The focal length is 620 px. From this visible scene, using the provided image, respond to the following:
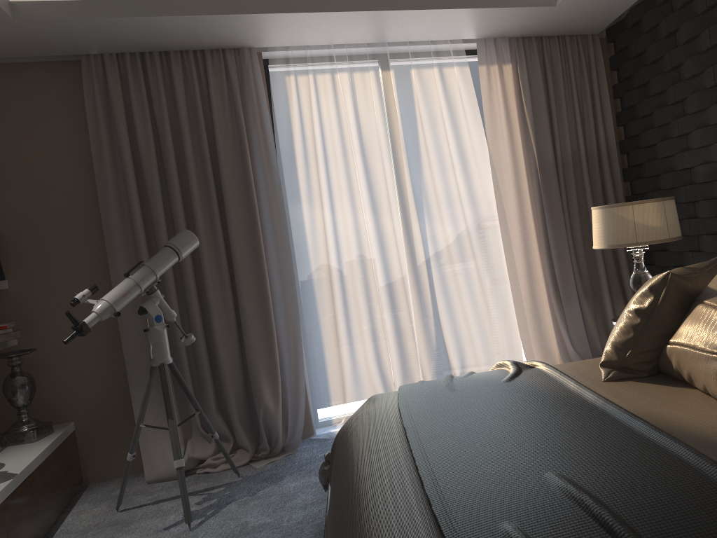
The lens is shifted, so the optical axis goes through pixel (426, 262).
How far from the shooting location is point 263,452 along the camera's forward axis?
369cm

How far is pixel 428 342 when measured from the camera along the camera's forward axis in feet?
13.8

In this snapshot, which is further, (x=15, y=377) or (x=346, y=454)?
(x=15, y=377)

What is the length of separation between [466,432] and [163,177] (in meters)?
2.77

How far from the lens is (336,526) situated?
1.58 metres

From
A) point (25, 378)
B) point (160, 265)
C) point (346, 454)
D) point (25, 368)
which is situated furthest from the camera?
point (25, 368)

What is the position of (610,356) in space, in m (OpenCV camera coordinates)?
(0.66, 0.33, 2.20)

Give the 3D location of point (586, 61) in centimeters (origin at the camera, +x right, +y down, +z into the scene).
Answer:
(118, -148, 454)

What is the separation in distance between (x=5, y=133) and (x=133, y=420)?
1824 mm

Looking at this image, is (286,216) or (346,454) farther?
(286,216)

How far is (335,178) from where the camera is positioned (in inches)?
157

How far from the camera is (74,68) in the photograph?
3.64 m

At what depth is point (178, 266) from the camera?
12.2 feet

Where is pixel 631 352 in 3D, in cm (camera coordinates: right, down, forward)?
(71, 31, 213)

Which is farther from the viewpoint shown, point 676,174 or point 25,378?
point 676,174

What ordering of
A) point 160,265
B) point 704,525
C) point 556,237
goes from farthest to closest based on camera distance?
point 556,237 → point 160,265 → point 704,525

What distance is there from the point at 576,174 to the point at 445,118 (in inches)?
41.7

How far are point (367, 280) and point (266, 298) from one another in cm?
66

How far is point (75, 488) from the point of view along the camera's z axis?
351cm

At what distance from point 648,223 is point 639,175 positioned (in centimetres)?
126

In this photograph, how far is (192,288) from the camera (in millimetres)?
3647

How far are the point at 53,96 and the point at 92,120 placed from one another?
27 cm

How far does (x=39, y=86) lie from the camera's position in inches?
141
